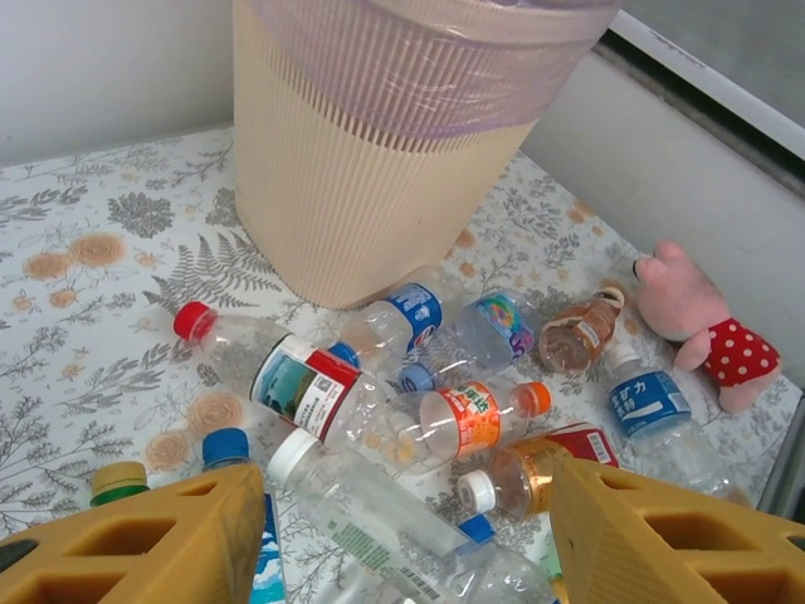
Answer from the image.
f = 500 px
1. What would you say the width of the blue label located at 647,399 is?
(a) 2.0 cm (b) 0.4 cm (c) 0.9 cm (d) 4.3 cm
(d) 4.3 cm
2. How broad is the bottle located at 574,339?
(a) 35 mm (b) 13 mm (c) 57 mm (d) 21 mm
(c) 57 mm
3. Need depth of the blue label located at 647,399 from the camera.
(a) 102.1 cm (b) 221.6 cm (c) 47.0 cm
(c) 47.0 cm
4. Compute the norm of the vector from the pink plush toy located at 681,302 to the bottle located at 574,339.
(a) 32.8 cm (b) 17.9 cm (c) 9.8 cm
(b) 17.9 cm
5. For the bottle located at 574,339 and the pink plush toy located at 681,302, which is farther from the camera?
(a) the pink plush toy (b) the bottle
(a) the pink plush toy
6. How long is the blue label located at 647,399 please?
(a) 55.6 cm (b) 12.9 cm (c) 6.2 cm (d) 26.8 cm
(c) 6.2 cm
